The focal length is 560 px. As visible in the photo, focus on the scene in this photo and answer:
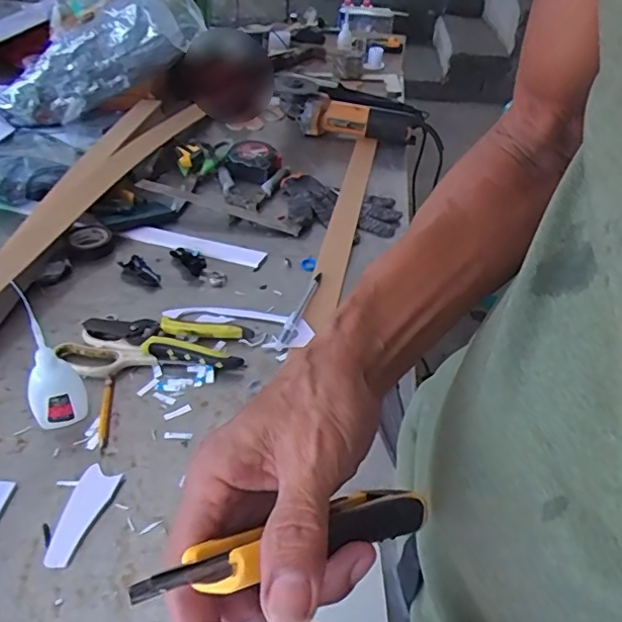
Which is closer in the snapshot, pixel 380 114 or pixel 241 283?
pixel 241 283

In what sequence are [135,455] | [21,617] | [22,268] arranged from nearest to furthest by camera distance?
[21,617] → [135,455] → [22,268]

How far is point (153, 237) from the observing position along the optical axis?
2.497ft

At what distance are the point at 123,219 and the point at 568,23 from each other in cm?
62.5

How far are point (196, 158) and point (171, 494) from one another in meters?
0.598

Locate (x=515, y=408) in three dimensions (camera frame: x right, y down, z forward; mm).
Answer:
(93, 44, 255)

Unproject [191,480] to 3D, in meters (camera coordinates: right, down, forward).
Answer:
(-0.050, 0.070, 0.240)

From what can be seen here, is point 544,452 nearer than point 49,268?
Yes

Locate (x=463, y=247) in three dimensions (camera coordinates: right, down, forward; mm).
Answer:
(94, -40, 343)

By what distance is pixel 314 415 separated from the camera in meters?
0.245

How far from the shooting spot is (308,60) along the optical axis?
1416 millimetres

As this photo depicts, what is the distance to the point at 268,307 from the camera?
0.663 meters

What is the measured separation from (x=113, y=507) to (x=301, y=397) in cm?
28.2

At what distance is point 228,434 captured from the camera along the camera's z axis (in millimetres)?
248

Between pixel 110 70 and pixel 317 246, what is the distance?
531mm

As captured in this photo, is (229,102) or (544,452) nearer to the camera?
(544,452)

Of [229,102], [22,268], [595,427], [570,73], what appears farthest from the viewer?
[229,102]

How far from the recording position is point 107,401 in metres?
0.538

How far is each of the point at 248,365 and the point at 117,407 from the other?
0.131 m

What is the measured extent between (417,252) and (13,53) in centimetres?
126.8

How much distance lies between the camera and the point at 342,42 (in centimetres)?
149.7

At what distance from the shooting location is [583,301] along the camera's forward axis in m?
0.258

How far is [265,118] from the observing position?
3.657 ft
